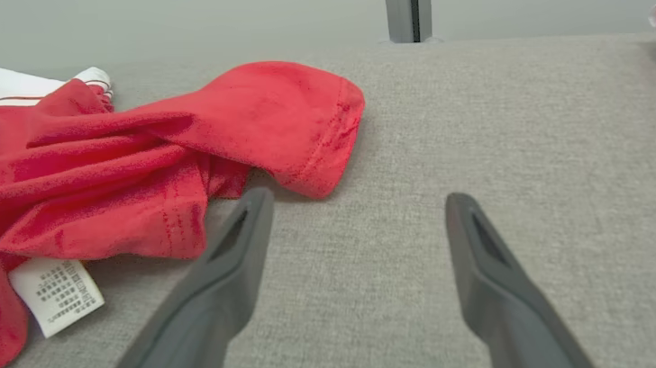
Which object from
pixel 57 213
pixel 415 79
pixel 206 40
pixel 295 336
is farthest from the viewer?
pixel 206 40

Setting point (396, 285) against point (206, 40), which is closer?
point (396, 285)

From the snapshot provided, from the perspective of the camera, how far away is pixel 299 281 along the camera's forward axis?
0.571 feet

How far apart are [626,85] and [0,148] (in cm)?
36.4

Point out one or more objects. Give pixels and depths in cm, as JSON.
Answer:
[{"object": "garment", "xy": [59, 194], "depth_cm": 17.9}]

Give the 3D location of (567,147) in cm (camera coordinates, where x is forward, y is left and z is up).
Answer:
(20.4, -11.6, 1.8)

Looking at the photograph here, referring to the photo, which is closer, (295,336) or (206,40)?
(295,336)

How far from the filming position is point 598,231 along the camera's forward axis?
164 mm

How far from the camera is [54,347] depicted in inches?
6.89

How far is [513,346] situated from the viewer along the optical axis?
69 millimetres

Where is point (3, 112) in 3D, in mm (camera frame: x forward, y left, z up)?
(313, 223, 50)

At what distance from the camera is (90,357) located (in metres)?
0.17

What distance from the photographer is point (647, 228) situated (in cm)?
16.1

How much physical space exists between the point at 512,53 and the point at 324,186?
0.20 meters

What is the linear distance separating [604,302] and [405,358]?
7.1 cm

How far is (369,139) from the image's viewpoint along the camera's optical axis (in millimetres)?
237

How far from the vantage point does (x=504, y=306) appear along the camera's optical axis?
75 mm

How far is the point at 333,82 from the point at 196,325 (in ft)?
0.59
